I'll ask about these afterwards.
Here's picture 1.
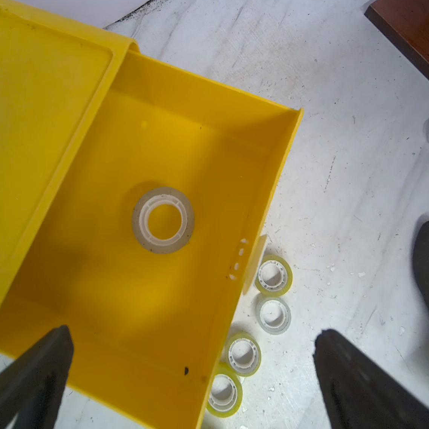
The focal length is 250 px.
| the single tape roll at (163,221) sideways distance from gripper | 2.5 cm left |
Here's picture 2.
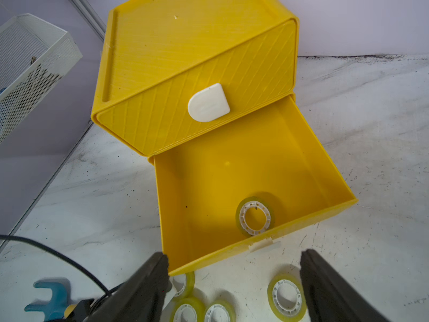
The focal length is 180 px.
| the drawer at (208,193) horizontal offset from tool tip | 3.4 cm left |
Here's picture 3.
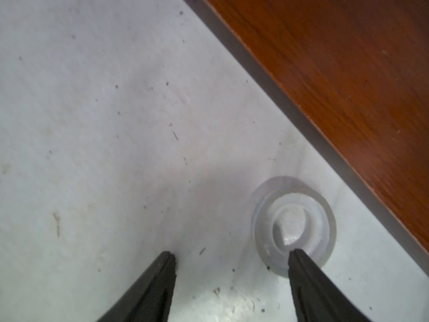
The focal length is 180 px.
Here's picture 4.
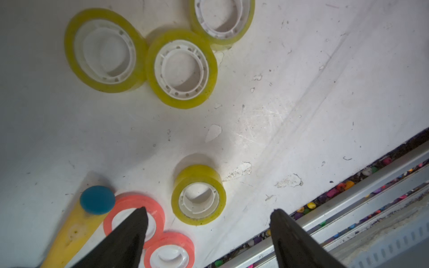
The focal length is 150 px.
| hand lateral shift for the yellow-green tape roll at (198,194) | 1.3 cm left |
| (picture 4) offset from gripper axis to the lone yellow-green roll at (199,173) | 1.0 cm left; 0.1 cm up |
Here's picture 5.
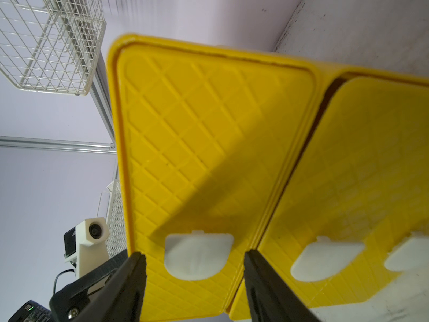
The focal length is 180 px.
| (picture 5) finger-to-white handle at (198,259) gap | 0.3 cm |
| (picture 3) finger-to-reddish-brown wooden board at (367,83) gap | 11.5 cm |
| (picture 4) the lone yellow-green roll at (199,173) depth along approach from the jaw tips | 3.7 cm |
